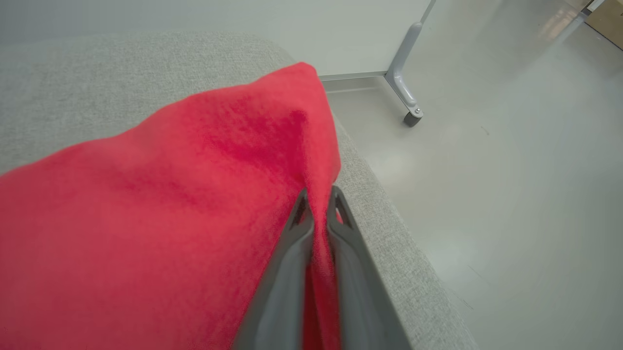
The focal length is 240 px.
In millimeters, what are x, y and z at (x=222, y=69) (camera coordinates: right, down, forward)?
(-90, -107, 242)

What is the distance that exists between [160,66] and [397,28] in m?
0.69

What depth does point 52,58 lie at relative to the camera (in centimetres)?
19.8

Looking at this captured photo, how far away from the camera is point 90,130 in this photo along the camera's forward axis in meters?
0.17

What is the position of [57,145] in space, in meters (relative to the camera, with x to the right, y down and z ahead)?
(-0.178, -0.020, 0.159)

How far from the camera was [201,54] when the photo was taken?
0.818 ft

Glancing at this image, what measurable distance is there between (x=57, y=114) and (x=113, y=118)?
40 mm

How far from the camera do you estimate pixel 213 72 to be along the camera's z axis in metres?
0.24

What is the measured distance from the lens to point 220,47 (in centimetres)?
25.9

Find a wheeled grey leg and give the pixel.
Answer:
[406, 97]

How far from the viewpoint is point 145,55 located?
9.08 inches

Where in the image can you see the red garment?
(170, 194)

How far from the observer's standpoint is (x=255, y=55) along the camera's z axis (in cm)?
25.7

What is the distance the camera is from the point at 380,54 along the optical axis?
728 mm
